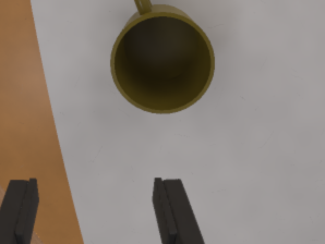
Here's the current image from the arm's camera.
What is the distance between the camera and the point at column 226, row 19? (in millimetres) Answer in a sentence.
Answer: The estimated depth of the point at column 226, row 19 from the camera is 296 millimetres.
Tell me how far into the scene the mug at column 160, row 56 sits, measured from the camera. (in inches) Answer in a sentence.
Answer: The mug at column 160, row 56 is at a depth of 12.0 inches.
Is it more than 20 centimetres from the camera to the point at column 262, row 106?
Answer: Yep
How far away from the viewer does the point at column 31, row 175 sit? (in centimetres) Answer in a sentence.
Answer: The distance between the lens and the point at column 31, row 175 is 36.7 centimetres.
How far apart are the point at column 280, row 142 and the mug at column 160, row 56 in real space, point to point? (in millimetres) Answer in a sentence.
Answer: From the point at column 280, row 142 to the mug at column 160, row 56 it is 167 millimetres.
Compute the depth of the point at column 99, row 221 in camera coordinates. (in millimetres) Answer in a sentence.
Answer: Seen from the camera, the point at column 99, row 221 lies at a depth of 395 millimetres.
